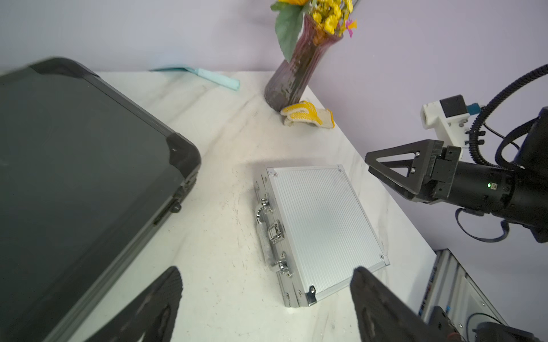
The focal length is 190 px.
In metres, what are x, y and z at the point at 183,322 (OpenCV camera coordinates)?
(-0.110, 0.183, 0.244)

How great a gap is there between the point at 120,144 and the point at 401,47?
0.701 m

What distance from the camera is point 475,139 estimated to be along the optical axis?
0.264 meters

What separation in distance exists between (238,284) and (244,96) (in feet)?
1.339

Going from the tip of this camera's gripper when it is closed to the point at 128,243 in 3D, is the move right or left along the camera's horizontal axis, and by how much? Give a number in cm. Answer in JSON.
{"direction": "left", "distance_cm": 13.3}

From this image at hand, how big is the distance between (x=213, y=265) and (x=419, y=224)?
66.6cm

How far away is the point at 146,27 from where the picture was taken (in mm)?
371

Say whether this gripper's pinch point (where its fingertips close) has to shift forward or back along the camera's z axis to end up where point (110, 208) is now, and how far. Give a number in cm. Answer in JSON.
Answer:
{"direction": "forward", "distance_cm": 8.7}

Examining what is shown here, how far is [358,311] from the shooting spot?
3.43 inches

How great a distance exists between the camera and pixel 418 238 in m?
0.547

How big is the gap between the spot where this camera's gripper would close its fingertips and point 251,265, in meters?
0.241

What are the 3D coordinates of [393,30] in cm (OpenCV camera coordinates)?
(35.4, -37.1, 55.2)

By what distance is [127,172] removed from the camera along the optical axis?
0.203 meters

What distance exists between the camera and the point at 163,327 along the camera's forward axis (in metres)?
0.082

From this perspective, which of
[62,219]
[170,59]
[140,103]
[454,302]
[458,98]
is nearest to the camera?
[62,219]

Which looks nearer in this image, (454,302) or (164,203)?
(164,203)

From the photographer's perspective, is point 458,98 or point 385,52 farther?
point 385,52

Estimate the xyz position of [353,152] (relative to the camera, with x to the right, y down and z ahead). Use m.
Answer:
(0.265, -0.046, 0.612)

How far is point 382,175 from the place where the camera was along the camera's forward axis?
0.306m

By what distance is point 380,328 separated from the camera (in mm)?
72

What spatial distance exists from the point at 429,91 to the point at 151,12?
68.0 centimetres

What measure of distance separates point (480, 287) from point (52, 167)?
3.121ft

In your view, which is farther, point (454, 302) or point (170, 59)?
point (454, 302)

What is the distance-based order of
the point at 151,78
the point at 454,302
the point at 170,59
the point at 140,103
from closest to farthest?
the point at 140,103, the point at 151,78, the point at 170,59, the point at 454,302

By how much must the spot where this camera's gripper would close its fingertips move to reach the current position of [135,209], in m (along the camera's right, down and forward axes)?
(-0.134, -0.012, 0.095)

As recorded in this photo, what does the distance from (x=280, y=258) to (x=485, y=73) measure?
1.996 ft

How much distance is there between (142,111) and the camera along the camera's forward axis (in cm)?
24.5
